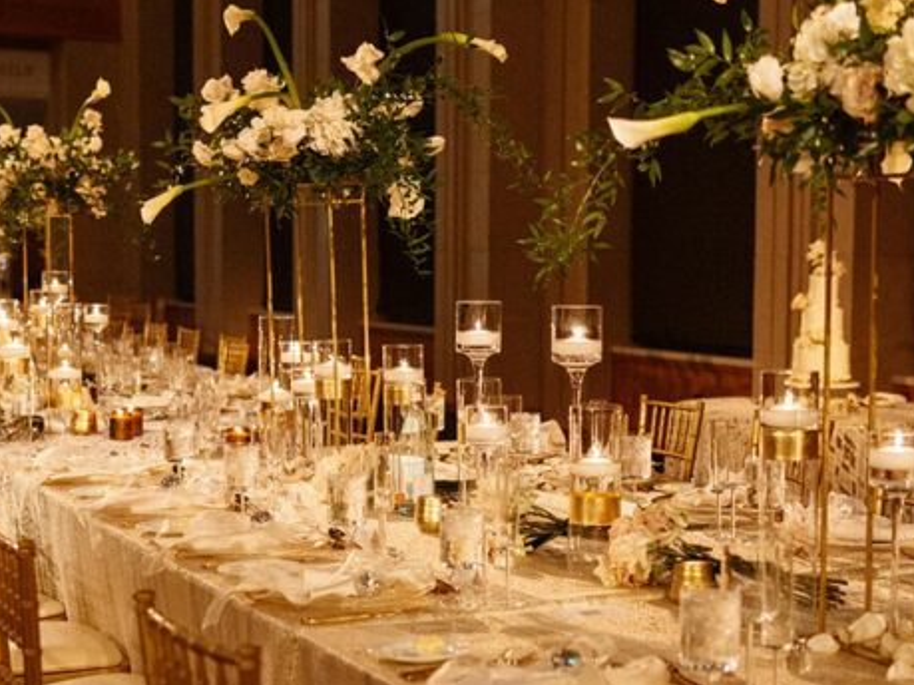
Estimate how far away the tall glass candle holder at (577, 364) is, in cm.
398.4
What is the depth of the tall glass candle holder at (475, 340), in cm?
420.7
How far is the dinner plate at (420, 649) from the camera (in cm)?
265.2
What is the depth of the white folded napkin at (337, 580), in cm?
318.6
